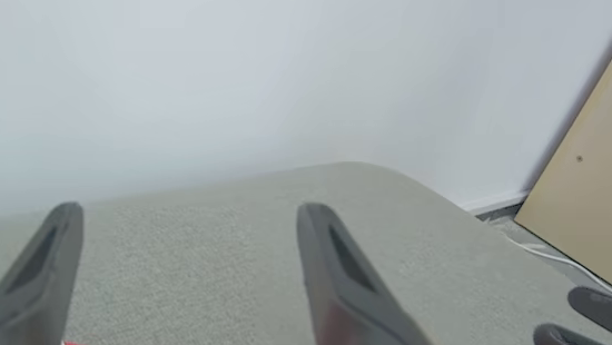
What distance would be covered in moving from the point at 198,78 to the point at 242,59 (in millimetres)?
59

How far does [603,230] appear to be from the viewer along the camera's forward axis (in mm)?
1176

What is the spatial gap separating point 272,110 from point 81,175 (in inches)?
9.95

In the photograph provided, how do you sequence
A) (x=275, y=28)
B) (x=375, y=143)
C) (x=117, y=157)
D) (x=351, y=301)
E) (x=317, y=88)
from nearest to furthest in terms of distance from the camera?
(x=351, y=301)
(x=117, y=157)
(x=275, y=28)
(x=317, y=88)
(x=375, y=143)

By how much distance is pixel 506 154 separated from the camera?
1.156 metres

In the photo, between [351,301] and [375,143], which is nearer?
[351,301]

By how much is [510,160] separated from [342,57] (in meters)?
0.586

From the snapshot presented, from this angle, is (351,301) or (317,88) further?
(317,88)

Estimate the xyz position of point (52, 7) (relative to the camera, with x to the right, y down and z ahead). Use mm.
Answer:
(-210, -141, 429)

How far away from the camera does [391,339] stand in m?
0.075

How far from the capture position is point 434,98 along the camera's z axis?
0.897 m

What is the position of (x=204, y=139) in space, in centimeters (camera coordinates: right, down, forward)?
(-11.6, -3.9, 61.6)

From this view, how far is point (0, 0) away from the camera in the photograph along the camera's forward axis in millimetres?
396

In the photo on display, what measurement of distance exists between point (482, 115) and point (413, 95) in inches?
8.67

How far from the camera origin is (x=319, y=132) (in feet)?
2.473

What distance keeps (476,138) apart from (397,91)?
0.929 ft

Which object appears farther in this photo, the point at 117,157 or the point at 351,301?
the point at 117,157

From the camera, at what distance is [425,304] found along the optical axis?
44.4 cm

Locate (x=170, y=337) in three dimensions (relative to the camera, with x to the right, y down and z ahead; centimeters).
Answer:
(-8.0, 10.0, 31.5)

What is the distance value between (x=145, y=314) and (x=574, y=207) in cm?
108.2

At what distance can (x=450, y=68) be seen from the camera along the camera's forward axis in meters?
0.886

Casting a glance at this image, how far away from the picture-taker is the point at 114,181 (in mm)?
549

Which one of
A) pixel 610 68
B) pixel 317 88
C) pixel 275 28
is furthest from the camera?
pixel 610 68
